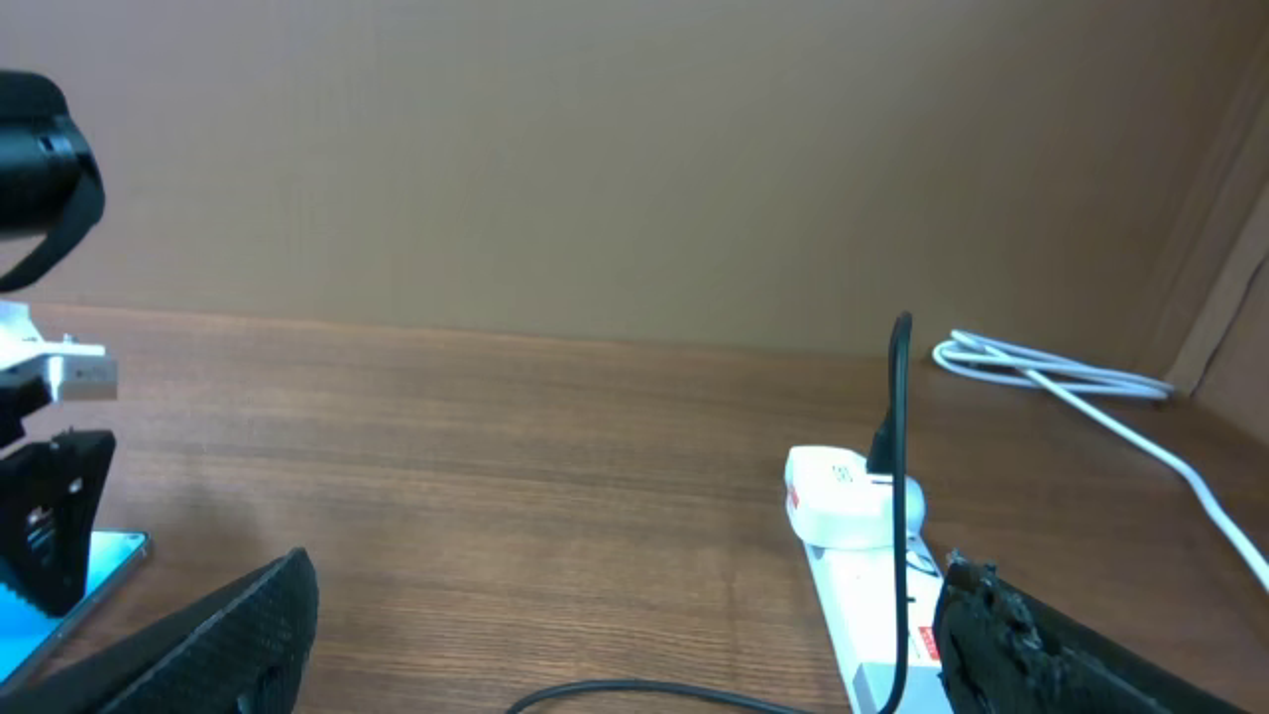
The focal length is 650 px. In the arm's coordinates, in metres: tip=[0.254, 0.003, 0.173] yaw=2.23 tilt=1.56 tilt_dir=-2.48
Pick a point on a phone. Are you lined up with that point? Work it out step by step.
Phone: at (32, 633)
Spot straight below the gripper: below the image
Offset right in the image ≈ -0.256 m
Offset up in the image ≈ 0.134 m
Image right, in the arm's axes = (cos(yaw), sin(yaw)) = (cos(2.23), sin(2.23)) = (-0.612, 0.790)
Image up, in the arm's axes = (-sin(yaw), cos(yaw)) = (-0.790, -0.612)
Move = offset right × image right + offset up × image up = -0.256 × (-0.612, 0.790) + 0.134 × (-0.790, -0.612) = (0.051, -0.284) m
Goal = tip + move = (0.254, 0.003) + (0.051, -0.284) = (0.305, -0.281) m
Distance to move = √(0.051² + (-0.284)²) = 0.289 m
Lined up (within 0.02 m)? 0.289 ≥ 0.02, so no
